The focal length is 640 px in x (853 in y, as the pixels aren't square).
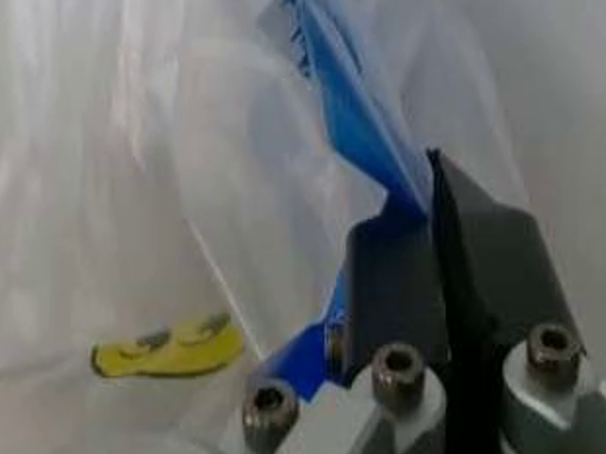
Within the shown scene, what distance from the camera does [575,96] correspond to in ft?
1.111

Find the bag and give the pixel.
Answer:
[96,112]

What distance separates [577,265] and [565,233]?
18mm

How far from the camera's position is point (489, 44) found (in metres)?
0.346

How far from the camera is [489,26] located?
13.48 inches

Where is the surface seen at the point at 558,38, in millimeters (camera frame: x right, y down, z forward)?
(139, -77, 331)

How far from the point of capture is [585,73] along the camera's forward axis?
33.2 centimetres

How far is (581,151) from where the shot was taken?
34.9cm

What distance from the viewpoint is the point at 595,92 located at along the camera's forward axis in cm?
33.4

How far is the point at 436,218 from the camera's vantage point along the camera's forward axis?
4.72 inches

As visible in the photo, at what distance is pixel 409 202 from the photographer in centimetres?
12.1

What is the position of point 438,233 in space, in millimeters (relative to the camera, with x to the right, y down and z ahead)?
(26, 1, 117)
